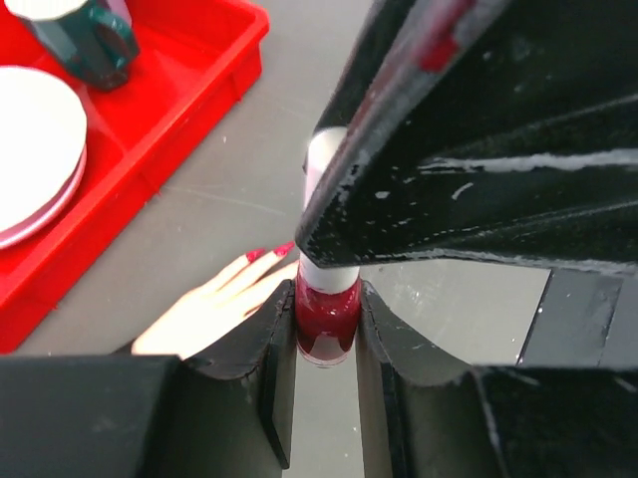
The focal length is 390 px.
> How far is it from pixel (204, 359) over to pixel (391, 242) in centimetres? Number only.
4.3
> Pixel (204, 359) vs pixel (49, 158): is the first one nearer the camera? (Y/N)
Y
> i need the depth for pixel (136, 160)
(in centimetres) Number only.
34.3
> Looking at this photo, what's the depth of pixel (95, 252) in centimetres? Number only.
37.9
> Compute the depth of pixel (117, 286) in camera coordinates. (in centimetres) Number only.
38.0
